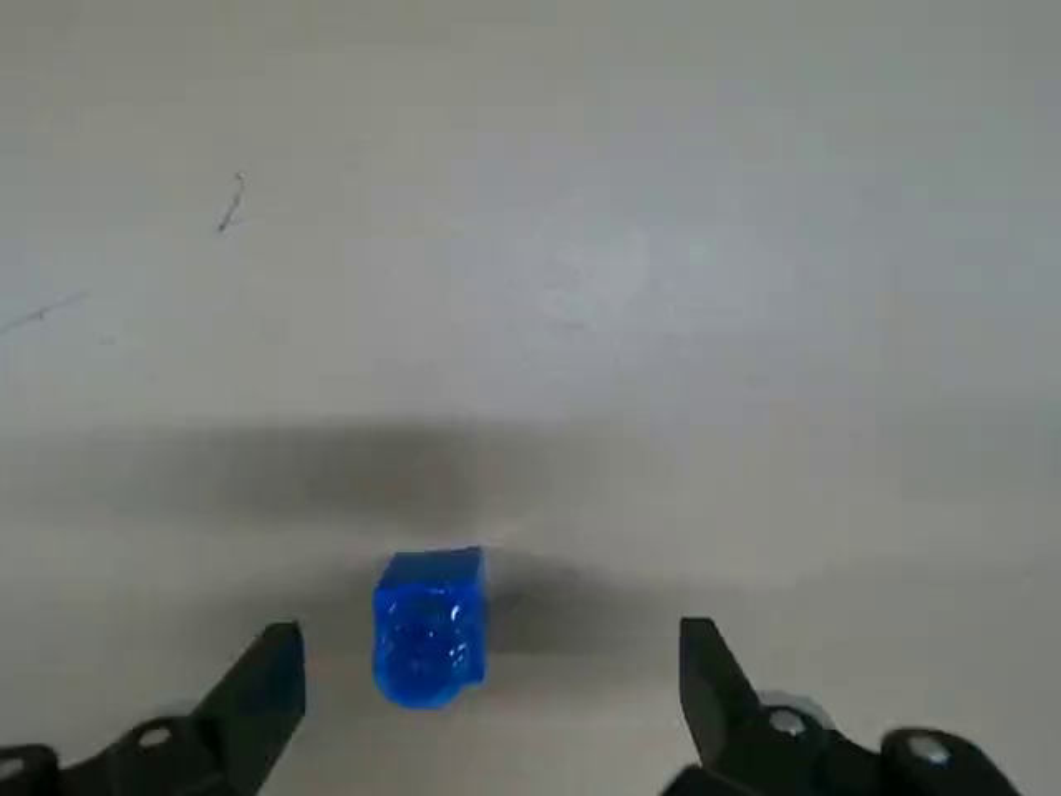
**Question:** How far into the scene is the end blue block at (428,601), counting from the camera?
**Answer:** 16.9 centimetres

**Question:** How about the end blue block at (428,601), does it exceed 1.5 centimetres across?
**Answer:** Yep

